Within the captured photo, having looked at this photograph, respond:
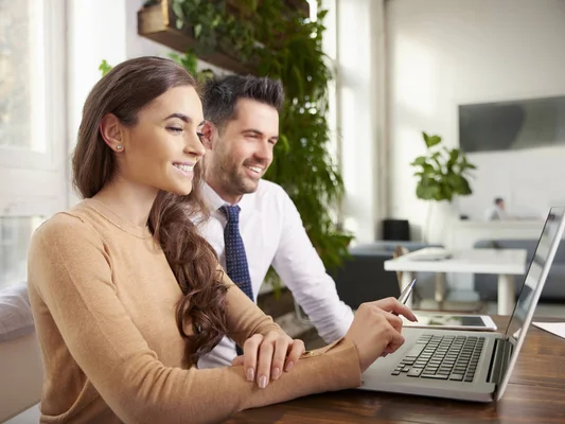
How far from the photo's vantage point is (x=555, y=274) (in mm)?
5120

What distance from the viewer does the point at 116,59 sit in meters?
2.55

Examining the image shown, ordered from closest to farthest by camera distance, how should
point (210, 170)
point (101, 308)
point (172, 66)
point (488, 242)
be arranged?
point (101, 308)
point (172, 66)
point (210, 170)
point (488, 242)

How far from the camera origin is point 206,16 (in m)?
2.82

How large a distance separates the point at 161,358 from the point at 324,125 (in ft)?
8.61

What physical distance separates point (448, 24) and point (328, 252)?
4.83 meters

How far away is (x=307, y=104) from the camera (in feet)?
12.0

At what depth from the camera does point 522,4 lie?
264 inches

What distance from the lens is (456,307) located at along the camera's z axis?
4.77 meters

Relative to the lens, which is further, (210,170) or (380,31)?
(380,31)

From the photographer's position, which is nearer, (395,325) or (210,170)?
(395,325)

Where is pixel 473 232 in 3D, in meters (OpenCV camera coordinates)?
(2.26, 0.24, 6.71)

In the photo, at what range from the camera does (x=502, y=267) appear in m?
3.00

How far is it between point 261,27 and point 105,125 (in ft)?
7.66

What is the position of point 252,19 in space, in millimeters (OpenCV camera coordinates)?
(-165, -1070, 3141)

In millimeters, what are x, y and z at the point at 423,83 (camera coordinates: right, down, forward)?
(1797, -1642, 7226)

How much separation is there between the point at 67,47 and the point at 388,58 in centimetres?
564

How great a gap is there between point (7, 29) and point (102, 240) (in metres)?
1.60

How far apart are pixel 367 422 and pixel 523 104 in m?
6.78

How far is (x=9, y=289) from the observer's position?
1.42 m

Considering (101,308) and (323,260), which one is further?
(323,260)

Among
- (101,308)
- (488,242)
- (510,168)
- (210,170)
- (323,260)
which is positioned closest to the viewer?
(101,308)

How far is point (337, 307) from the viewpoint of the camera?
5.67 feet
